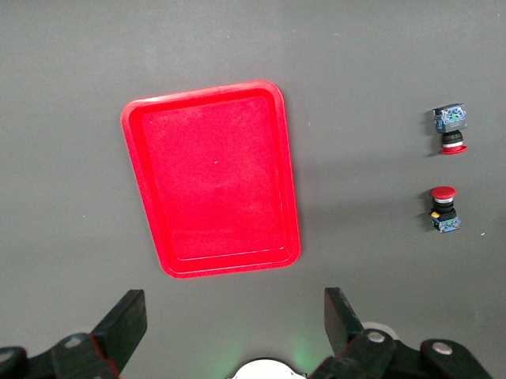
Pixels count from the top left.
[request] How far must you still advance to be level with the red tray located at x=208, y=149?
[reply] 0.378 metres
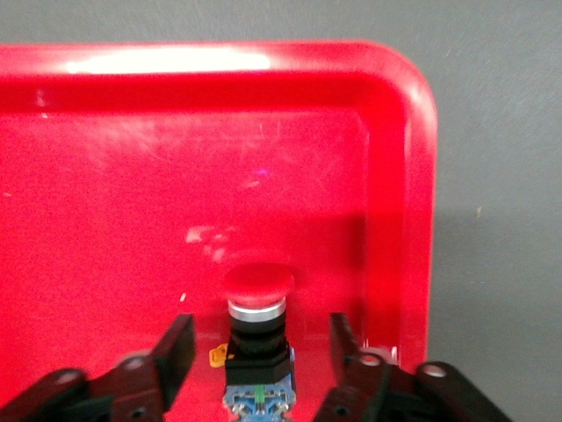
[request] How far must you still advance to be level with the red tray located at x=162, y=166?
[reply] 0.019 metres
